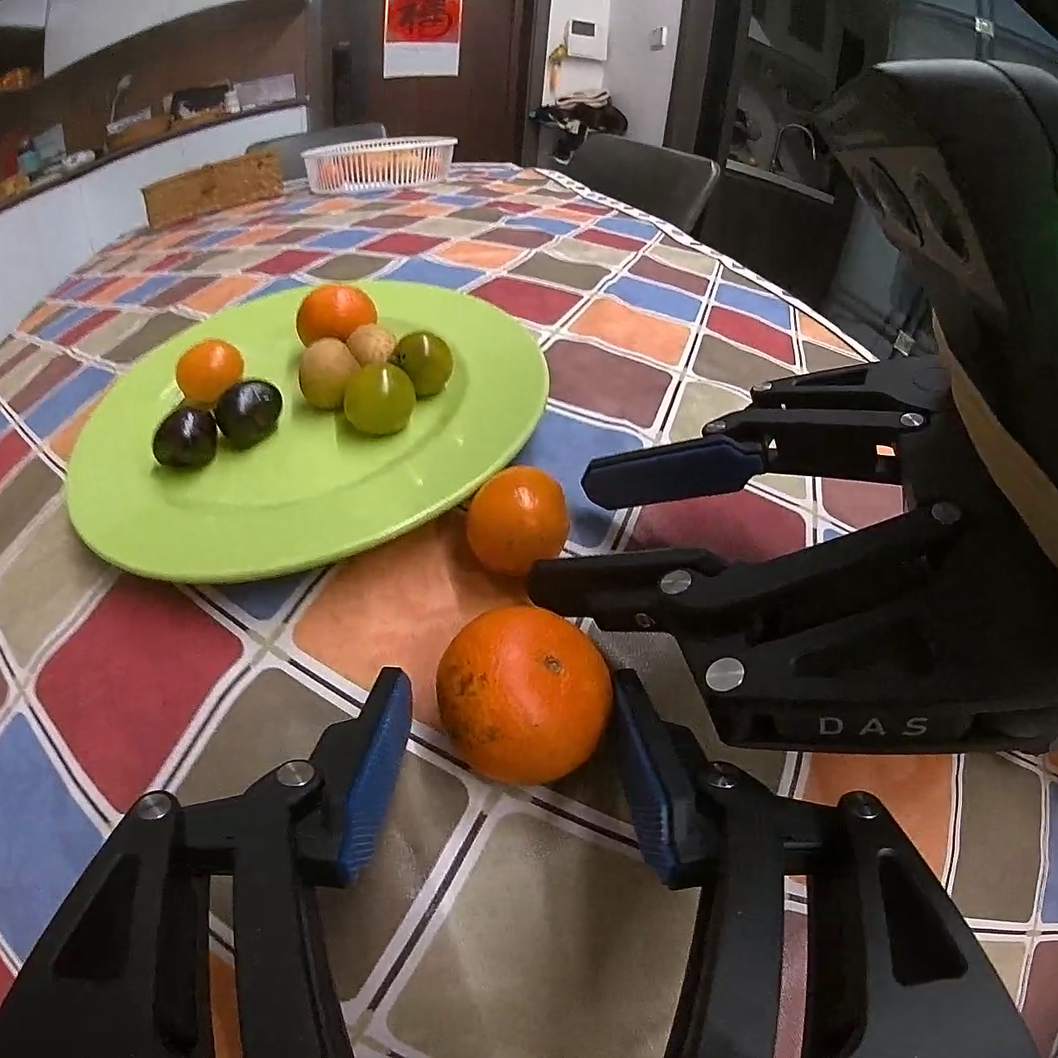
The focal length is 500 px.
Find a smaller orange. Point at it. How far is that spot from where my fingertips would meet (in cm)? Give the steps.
Where the fingertips would meet: pixel (506, 683), depth ≈ 13.1 cm
Smaller orange: pixel (518, 522), depth ≈ 13.8 cm
Forward = object depth − fingertip depth = 13.8 − 13.1 = 0.7 cm
Right of the fingertips ≈ 0.3 cm
Down from the fingertips ≈ -4.3 cm
Straight-line distance = √(forward² + right² + down²) = √(0.7² + 0.3² + (-4.3)²) = 4.4 cm
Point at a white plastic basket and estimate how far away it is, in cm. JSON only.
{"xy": [379, 163], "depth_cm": 58.3}
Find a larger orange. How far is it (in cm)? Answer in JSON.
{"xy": [523, 694], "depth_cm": 9.7}
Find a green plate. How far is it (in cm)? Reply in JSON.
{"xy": [383, 497], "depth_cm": 15.1}
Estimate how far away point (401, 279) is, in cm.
31.4
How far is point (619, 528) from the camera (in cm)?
17.0
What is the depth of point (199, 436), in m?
0.164
